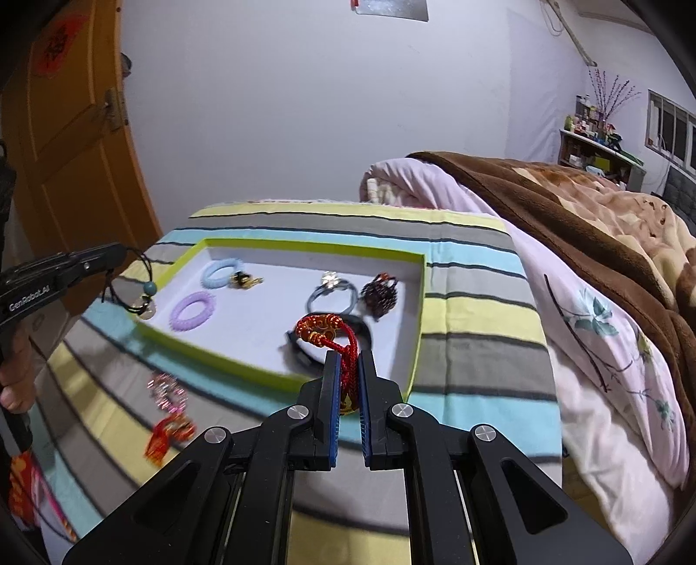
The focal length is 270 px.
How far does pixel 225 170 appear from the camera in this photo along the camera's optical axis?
1127 mm

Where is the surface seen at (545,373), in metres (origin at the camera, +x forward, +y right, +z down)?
(0.169, 0.165, 0.067)

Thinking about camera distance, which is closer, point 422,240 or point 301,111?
point 422,240

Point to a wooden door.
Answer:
(65, 131)

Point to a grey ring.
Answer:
(332,294)

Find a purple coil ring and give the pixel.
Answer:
[193, 312]

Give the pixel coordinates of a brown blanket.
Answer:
(587,204)

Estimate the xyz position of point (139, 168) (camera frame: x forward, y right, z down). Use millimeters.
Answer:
(716, -792, -473)

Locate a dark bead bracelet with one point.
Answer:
(380, 296)

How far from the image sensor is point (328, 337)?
0.465ft

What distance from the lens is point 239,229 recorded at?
398mm

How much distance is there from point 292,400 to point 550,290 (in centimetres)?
36.8

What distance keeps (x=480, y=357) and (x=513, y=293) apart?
0.099 m

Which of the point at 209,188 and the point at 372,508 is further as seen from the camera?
the point at 209,188

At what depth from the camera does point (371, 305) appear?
0.233 meters

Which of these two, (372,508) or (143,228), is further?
(143,228)

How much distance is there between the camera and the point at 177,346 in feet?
0.655

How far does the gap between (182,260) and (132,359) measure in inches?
5.34

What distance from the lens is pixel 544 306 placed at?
12.25 inches

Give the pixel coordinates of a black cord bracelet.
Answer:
(141, 289)

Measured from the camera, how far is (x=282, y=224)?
0.390 metres

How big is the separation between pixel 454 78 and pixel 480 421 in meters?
1.616

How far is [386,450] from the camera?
62 millimetres
